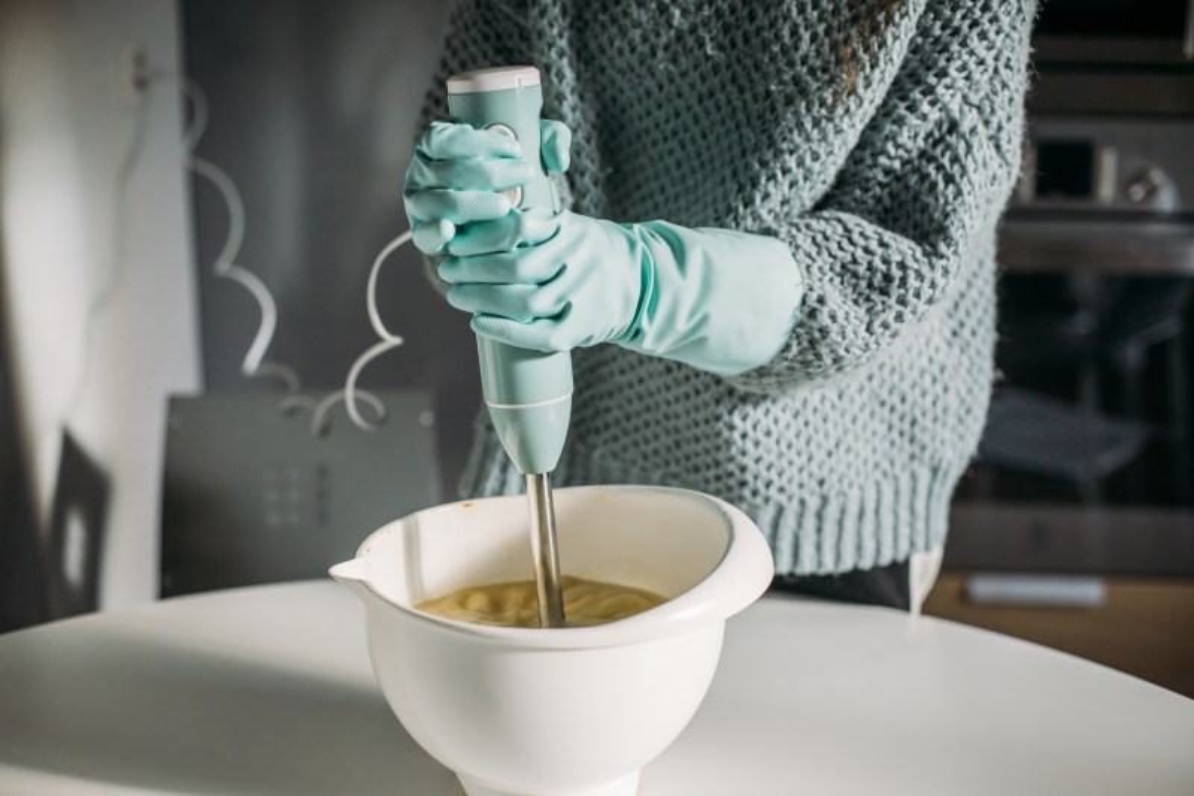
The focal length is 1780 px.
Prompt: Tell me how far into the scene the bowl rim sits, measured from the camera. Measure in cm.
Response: About 84.9 cm

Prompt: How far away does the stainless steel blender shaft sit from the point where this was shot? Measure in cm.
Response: About 96.2 cm

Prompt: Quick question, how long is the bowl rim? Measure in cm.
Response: About 21.4 cm

